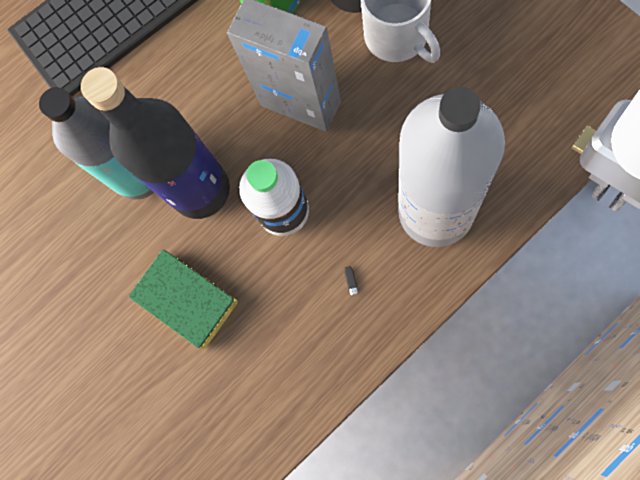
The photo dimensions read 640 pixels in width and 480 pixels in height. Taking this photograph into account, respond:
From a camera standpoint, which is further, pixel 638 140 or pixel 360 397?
pixel 360 397

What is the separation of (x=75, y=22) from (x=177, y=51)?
5.41 inches

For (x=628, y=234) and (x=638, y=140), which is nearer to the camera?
(x=638, y=140)

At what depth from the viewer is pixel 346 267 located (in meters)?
0.819

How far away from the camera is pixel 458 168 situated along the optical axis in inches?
22.54

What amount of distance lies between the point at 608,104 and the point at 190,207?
19.73 inches

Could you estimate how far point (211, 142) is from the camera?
0.875 metres

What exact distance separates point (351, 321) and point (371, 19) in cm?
34.1

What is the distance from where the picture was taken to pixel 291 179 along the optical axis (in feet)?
2.433

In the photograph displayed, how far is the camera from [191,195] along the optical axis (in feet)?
2.521

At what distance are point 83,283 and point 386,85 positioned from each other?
438 millimetres

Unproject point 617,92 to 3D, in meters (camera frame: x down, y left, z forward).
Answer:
(-0.174, -0.350, 0.835)

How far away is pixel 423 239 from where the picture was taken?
796 millimetres

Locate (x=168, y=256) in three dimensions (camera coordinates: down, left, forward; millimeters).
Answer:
(19, 176, 823)

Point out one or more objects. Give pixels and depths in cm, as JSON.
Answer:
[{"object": "box", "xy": [287, 62], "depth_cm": 70.3}, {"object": "bottle", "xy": [88, 141], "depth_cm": 70.4}]

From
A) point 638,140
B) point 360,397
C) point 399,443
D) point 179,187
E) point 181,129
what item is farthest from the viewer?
point 399,443

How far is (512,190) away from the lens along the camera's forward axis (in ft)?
2.703

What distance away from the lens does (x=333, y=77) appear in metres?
0.789
